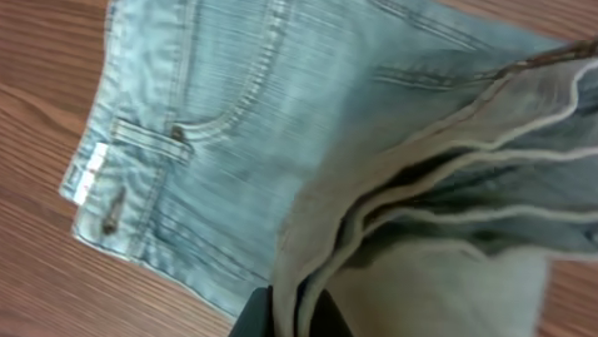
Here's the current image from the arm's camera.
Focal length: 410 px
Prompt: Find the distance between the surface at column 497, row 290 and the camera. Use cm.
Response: 23.2 cm

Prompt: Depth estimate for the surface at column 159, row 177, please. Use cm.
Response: 24.8 cm

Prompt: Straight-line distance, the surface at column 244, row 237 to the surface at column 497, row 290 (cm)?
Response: 14.9 cm

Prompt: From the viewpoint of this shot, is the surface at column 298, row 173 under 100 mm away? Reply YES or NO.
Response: NO

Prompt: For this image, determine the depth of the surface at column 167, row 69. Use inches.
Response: 9.3 in

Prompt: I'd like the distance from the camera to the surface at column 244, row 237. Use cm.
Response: 24.9 cm

